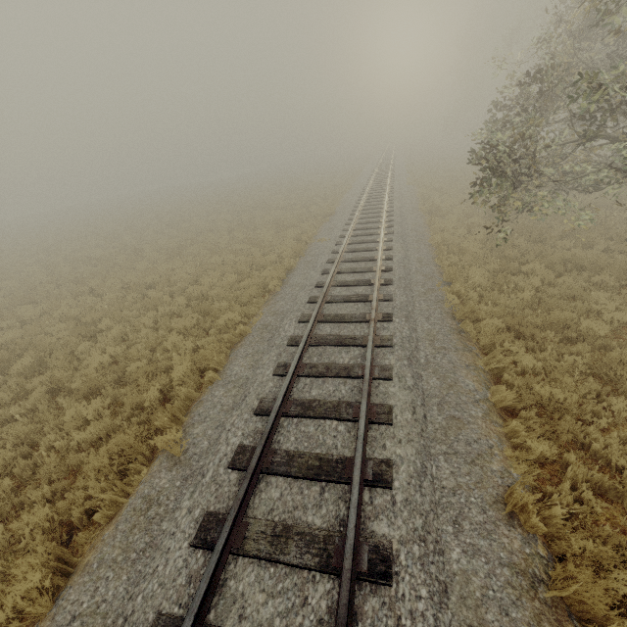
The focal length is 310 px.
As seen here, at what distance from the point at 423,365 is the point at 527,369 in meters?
2.18

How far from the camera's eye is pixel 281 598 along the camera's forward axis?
3430 mm

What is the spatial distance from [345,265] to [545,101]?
24.7 feet

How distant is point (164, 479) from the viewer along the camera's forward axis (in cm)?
508

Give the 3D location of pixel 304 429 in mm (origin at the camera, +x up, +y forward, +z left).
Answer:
(-1990, 5375, 160)

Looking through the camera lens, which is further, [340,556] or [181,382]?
[181,382]

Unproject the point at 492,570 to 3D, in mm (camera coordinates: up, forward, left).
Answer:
(-2876, 3506, -1999)

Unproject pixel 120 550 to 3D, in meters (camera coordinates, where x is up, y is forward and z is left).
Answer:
(-3.20, 4.24, 2.62)

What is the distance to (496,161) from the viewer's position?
877cm

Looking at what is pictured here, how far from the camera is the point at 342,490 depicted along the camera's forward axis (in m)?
4.37

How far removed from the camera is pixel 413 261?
455 inches

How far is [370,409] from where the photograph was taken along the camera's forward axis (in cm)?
548

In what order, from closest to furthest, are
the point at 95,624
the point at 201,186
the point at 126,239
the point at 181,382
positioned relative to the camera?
the point at 95,624
the point at 181,382
the point at 126,239
the point at 201,186

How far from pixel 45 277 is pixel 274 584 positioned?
21.1m

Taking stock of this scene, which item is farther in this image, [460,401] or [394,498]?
[460,401]

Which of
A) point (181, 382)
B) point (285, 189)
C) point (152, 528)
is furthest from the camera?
point (285, 189)

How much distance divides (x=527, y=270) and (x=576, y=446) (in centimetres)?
670

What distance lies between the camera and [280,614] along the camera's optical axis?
331 cm

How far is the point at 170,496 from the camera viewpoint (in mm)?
4812

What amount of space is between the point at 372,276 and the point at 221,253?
31.4ft

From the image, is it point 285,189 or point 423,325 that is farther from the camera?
point 285,189
